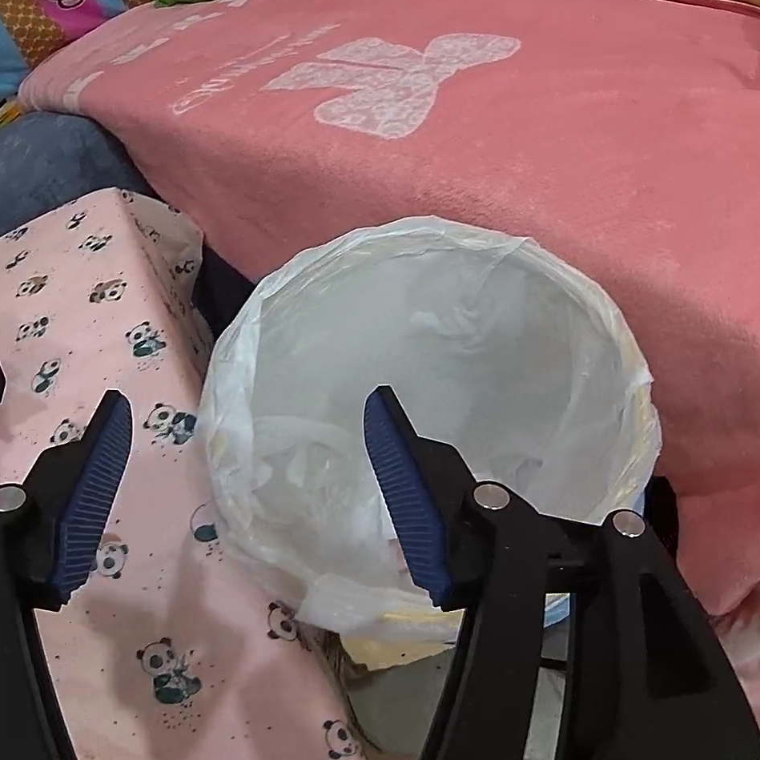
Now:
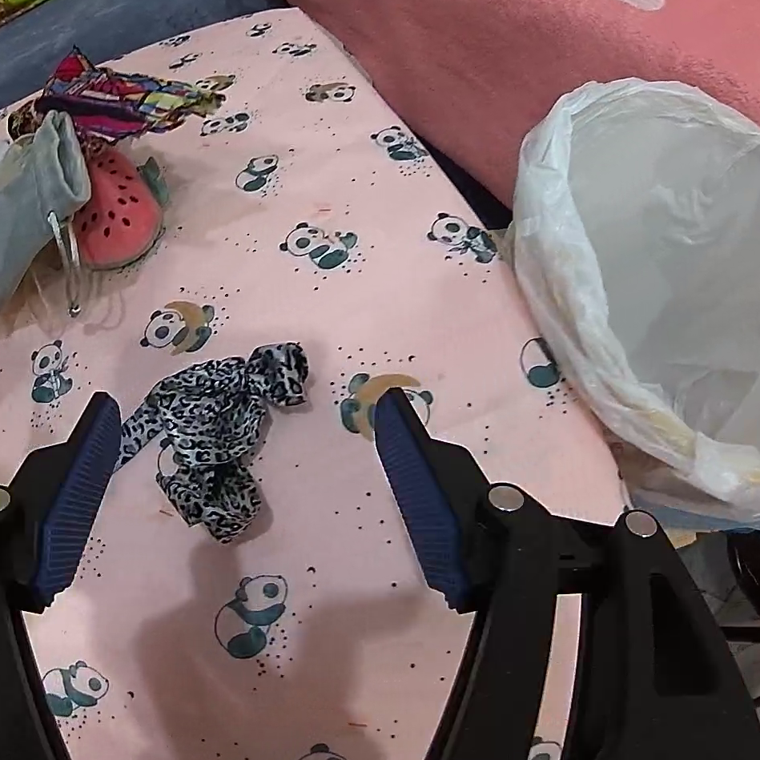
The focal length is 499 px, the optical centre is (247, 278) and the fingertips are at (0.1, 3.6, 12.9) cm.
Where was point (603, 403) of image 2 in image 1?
[234, 557]
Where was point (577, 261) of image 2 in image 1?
[226, 445]
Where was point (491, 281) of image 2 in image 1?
[181, 459]
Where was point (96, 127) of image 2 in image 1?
out of view
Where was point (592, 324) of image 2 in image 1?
[227, 498]
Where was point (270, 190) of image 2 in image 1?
[51, 391]
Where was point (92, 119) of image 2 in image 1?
out of view
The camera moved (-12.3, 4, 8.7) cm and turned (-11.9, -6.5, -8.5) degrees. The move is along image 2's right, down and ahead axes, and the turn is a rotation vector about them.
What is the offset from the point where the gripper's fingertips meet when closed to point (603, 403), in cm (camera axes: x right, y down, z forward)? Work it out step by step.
Match in image 1: (234, 557)
Lens distortion: too large to triangulate
Estimated depth ≈ 13.9 cm
Right of the camera ≈ 12.6 cm
Down from the camera ≈ 4.4 cm
From the fingertips = (right, down, depth) - fingertips = (12.6, 4.4, 13.9) - (0.1, 3.6, 12.9) = (12.5, 0.8, 1.0) cm
If I closed now, would that point be between the fingertips? no
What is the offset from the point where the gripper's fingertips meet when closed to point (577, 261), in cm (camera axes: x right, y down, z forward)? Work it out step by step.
Match in image 1: (226, 445)
Lens distortion: too large to triangulate
Estimated depth ≈ 17.0 cm
Right of the camera ≈ 13.4 cm
Down from the camera ≈ -0.7 cm
From the fingertips = (right, down, depth) - fingertips = (13.4, -0.7, 17.0) - (0.1, 3.6, 12.9) = (13.3, -4.3, 4.1) cm
If I closed now, would that point be between the fingertips? no
